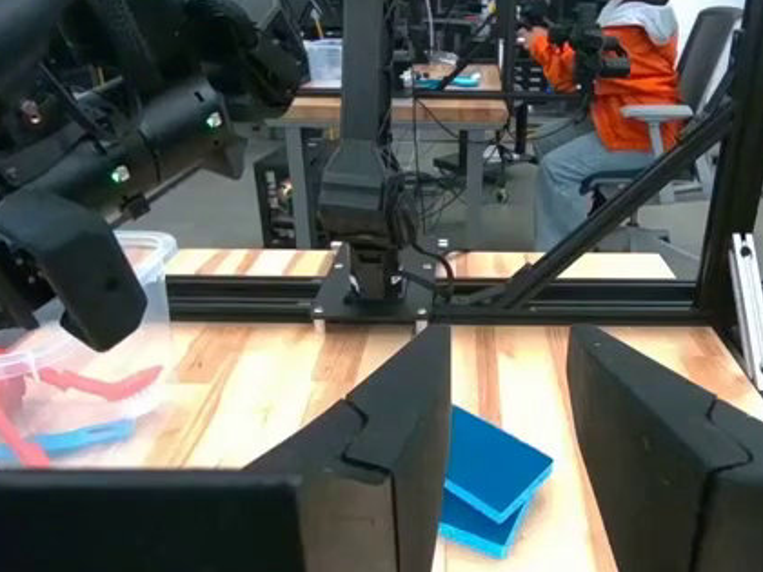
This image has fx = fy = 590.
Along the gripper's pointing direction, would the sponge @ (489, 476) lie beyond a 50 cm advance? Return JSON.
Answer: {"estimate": false}
